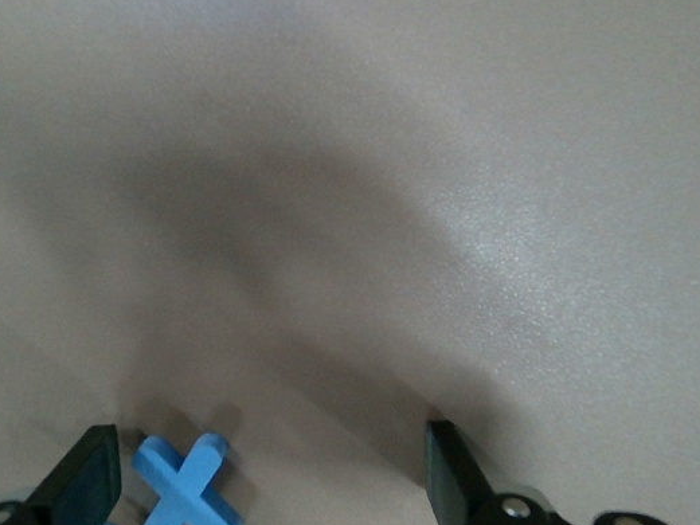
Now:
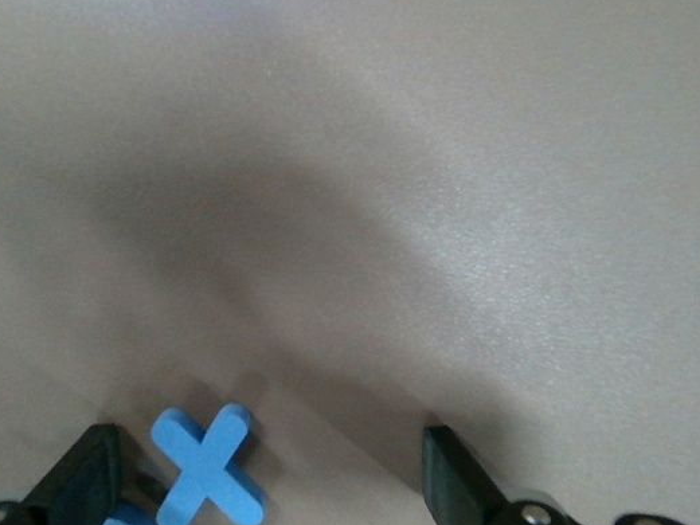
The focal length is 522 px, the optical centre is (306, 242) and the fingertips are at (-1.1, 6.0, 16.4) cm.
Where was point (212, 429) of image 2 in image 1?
[189, 458]
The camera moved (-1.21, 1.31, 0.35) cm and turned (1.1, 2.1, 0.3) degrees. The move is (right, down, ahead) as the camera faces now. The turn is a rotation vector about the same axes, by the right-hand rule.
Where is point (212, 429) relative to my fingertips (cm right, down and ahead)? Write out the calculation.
Same point in image 1: (189, 458)
Lens distortion: small
Corrected for the turn = (189, 458) rotated by (-1.1, -2.1, -0.3) degrees = (169, 473)
Disparity in y = 473 - 429 = 44 px
Pixels from centre = 473 - 242 = 231 px
Depth = (focal length · move down - pixels from centre · move ahead) / disparity = (522 · 1.31 - 231 · 0.35) / 44 = (683.82 - 80.85) / 44 = 602.97 / 44 = 13.7 cm
Right of the camera = (x - centre x) · depth / focal length = (212 - 306) · 13.7 / 522 = -2.5 cm
Down from the camera = (y - centre y) · depth / focal length = (429 - 242) · 13.7 / 522 = 4.9 cm
From the fingertips = (right, down, depth) - fingertips = (-2.5, 4.9, 13.7) - (-1.1, 6.0, 16.4) = (-1.4, -1.1, -2.7) cm
Is that point where the fingertips would close? maybe
